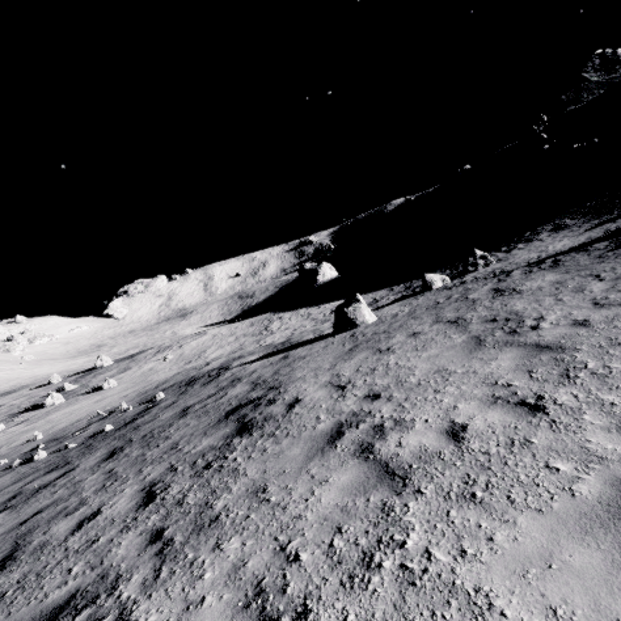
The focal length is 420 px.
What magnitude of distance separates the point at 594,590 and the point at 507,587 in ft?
1.80

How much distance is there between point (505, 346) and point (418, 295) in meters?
12.6

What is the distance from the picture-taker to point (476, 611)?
3.22 meters

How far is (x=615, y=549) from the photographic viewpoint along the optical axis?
335cm

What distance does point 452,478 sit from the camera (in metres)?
4.79

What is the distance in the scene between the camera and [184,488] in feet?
22.5

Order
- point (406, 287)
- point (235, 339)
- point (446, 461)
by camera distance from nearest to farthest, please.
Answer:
point (446, 461), point (406, 287), point (235, 339)

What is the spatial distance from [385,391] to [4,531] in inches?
287

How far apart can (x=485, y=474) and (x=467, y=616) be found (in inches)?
67.1

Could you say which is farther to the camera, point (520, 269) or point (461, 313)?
point (520, 269)

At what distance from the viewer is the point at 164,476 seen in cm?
764

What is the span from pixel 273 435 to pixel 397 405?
2281 millimetres

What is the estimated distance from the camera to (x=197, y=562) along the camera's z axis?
483 centimetres

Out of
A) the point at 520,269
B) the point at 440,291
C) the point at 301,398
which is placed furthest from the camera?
the point at 440,291

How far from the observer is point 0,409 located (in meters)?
31.9

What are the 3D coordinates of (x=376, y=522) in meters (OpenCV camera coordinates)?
(0.66, 2.12, 4.50)

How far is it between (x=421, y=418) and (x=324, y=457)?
5.10ft

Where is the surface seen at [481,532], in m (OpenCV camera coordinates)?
(1.49, 1.92, 3.91)

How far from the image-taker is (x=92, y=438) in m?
13.5

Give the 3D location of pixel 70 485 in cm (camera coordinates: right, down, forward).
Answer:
(-508, 364, 913)

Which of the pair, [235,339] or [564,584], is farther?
[235,339]

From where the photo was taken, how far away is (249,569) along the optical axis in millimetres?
4422
